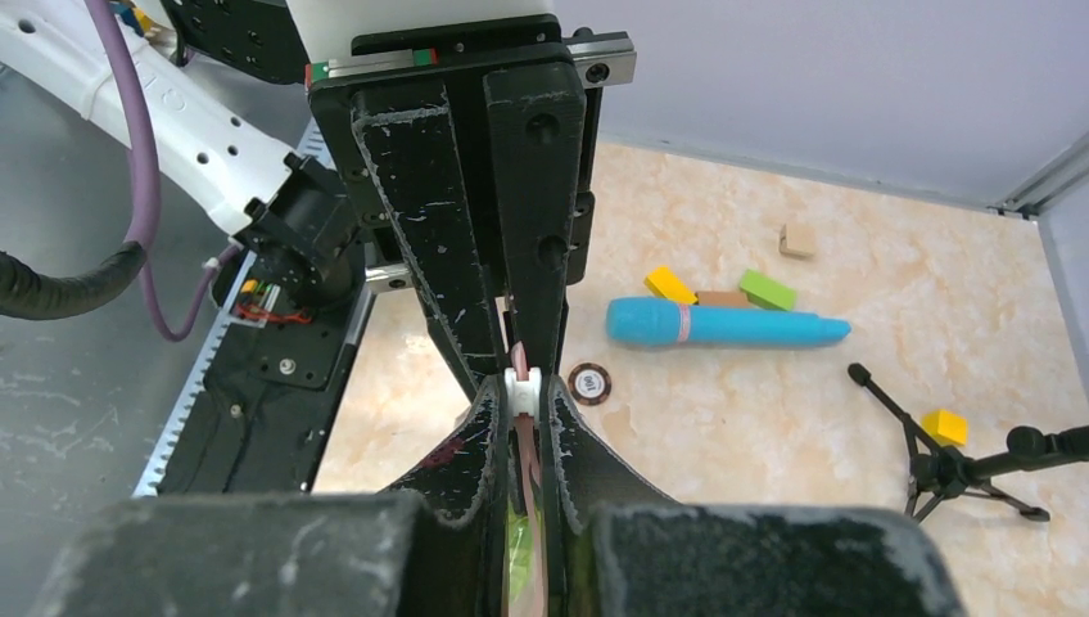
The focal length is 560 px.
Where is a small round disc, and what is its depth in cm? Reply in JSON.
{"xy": [587, 382], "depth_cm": 50.7}
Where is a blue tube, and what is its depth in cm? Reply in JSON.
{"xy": [645, 320], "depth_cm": 49.9}
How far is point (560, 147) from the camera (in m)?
0.126
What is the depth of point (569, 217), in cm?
13.9
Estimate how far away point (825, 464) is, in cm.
49.3
